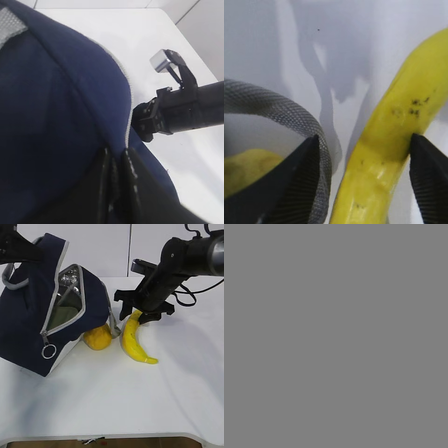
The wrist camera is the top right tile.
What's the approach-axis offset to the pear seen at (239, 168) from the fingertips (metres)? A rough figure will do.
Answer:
About 0.02 m.
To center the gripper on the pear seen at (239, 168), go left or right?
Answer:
Left.
